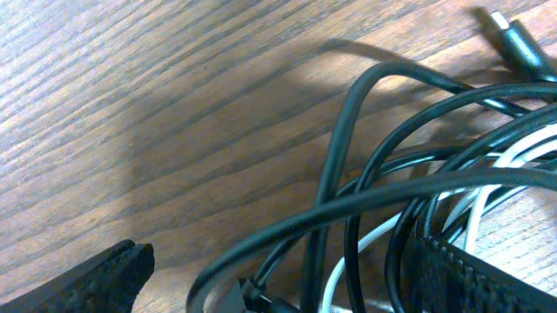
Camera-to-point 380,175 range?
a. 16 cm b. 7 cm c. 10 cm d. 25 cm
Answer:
c. 10 cm
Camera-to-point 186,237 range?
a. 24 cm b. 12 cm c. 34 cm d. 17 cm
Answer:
b. 12 cm
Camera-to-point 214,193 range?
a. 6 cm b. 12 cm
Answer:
b. 12 cm
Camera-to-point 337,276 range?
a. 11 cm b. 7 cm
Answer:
a. 11 cm
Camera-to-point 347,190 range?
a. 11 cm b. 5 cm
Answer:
a. 11 cm
